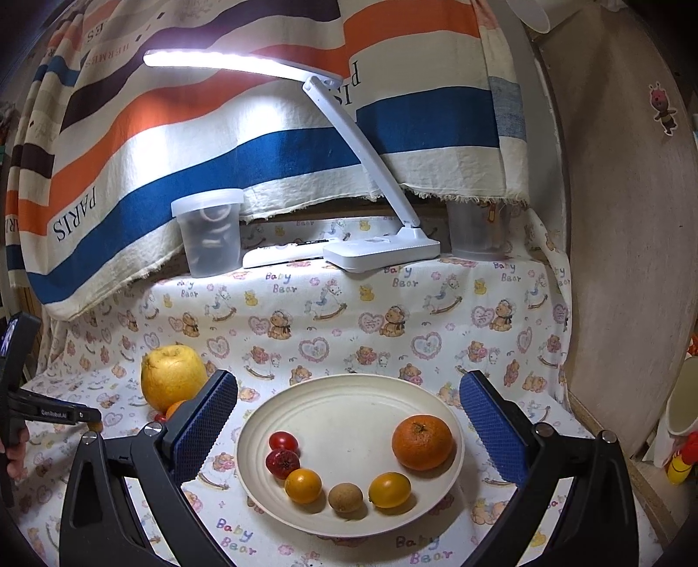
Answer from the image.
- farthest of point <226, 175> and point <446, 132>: point <226, 175>
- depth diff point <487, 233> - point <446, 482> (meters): 0.128
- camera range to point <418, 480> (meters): 0.171
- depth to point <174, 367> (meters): 0.241
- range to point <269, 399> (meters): 0.254
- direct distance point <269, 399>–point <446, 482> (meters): 0.187
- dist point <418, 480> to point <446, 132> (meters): 0.311
